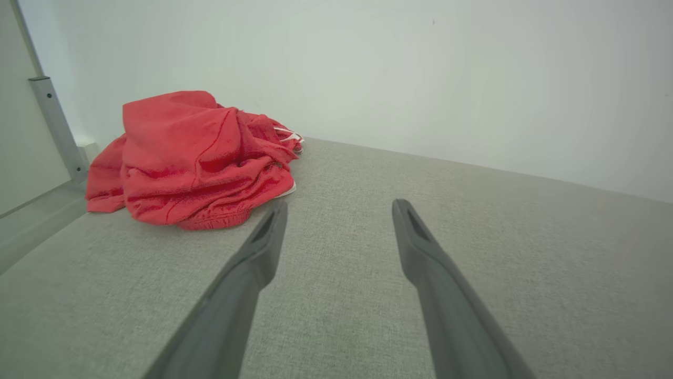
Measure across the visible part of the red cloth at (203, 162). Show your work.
Actual size: about 23.5 cm
Edges: (110, 144), (293, 180)
Size in pixels = sqrt((293 - 110)^2 + (180 - 144)^2) = 187 px
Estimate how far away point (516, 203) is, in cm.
35.7
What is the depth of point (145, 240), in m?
0.25
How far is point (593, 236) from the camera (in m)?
0.31
